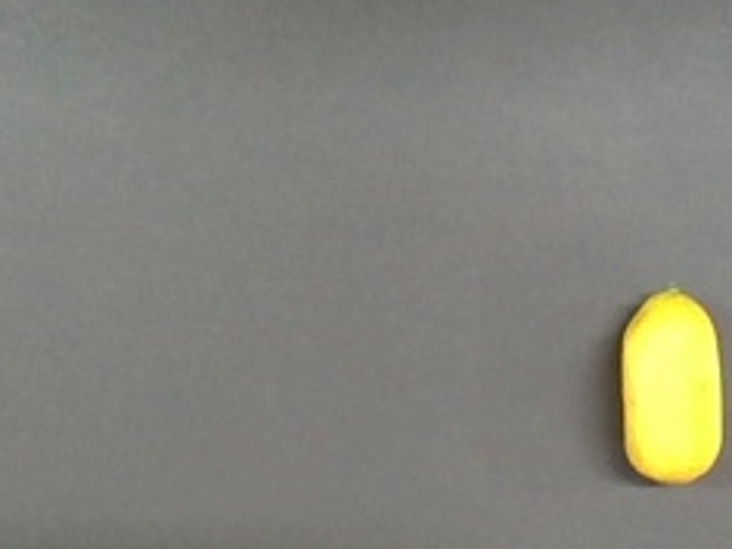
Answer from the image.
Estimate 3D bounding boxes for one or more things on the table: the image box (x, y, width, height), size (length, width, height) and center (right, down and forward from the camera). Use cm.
- yellow oblong object: [620, 288, 103, 196], [8.2, 4.3, 5.1], [13.6, 4.9, 53.5] cm

